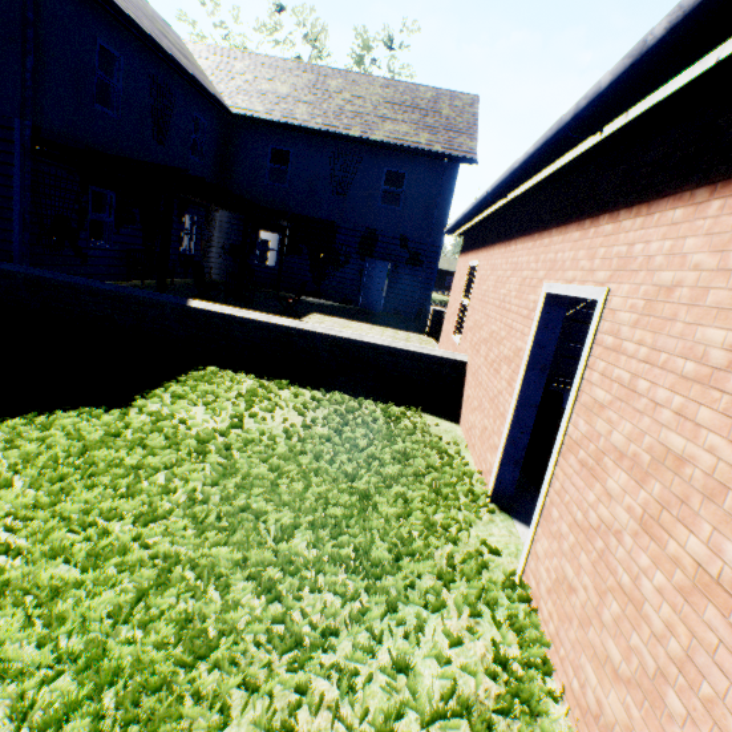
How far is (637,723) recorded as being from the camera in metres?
1.76

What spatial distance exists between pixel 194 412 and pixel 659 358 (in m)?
4.55

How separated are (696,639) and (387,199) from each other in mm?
29817

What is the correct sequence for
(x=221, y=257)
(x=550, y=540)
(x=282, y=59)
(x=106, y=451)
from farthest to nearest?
(x=282, y=59), (x=221, y=257), (x=106, y=451), (x=550, y=540)

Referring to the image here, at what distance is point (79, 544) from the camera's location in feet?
9.00

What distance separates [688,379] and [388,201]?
2916cm

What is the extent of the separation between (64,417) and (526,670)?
4427 millimetres

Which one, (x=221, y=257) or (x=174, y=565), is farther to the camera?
(x=221, y=257)

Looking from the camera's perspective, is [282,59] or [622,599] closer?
[622,599]

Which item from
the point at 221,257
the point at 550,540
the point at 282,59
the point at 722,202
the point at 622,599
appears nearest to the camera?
the point at 722,202

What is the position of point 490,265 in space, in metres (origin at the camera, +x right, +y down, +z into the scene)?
(1.93, -1.56, 6.47)

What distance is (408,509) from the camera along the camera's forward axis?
3.67 m

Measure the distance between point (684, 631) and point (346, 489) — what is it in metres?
2.60

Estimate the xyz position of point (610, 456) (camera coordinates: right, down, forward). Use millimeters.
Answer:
(1348, 495, 2309)

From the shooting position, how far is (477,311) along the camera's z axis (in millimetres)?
6792

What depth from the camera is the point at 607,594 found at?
6.91 ft

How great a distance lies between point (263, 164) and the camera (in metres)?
18.3

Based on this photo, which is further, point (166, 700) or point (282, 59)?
point (282, 59)

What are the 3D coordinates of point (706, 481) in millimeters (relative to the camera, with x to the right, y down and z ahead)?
(1330, 450, 1628)

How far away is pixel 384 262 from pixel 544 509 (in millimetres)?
16258

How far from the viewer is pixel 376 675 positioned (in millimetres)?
2222

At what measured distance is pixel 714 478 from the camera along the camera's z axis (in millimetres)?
1593

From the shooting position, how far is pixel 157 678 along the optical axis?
6.41ft
